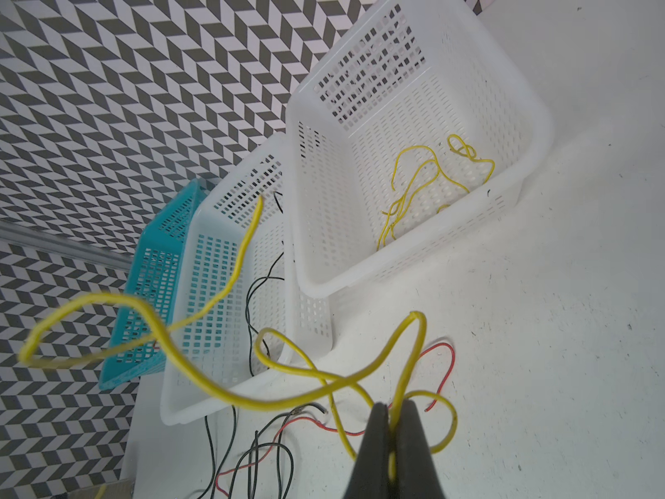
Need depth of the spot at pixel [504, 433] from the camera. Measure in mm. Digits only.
214
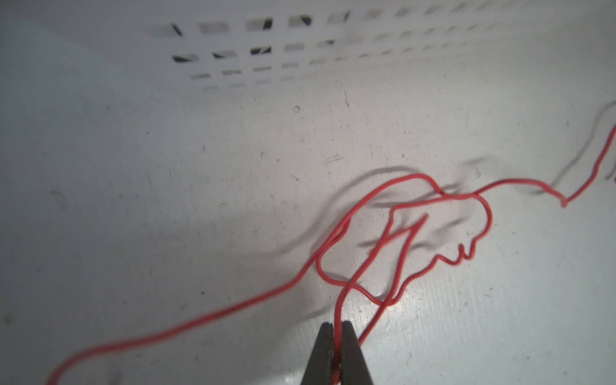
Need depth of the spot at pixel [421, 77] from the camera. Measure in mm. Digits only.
141
